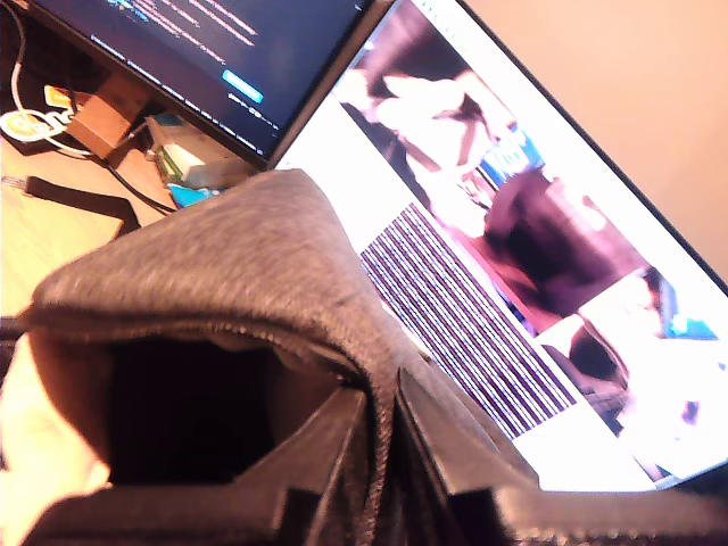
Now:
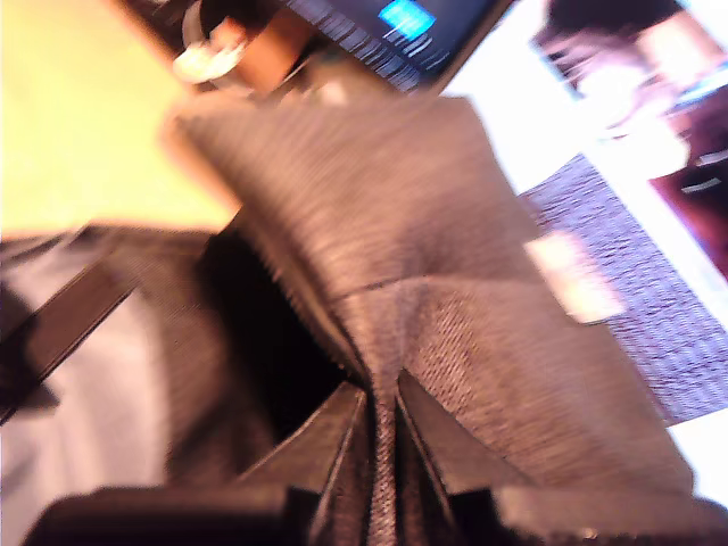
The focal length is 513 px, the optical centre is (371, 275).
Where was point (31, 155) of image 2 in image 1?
out of view
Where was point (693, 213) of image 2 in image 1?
[500, 260]
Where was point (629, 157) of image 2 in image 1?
[445, 213]
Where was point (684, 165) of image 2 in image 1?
[487, 221]
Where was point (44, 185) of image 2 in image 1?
out of view
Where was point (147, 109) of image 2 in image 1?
out of view
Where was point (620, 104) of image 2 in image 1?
[433, 169]
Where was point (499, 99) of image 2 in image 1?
[335, 163]
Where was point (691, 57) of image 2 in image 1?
[483, 131]
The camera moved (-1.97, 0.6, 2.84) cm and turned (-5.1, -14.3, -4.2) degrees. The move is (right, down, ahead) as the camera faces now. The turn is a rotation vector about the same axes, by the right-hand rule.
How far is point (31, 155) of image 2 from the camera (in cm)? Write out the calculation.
Same point in image 1: out of view, so can't triangulate
Depth ~ 49.1 cm
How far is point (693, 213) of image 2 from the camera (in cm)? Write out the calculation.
Same point in image 1: (500, 260)
Lens distortion: small
Corrected for the turn = (500, 260) rotated by (5.1, 14.3, 4.2) degrees = (653, 226)
Shift in x = 653 - 693 = -40 px
Pixels from centre = 653 - 371 = 282 px
Depth = (focal length * move right - pixels from centre * move ahead) / shift = (513 * (-1.97) - 282 * 2.84) / (-40) = (-1010.61 - 800.88) / (-40) = -1811.49 / (-40) = 45.3 cm
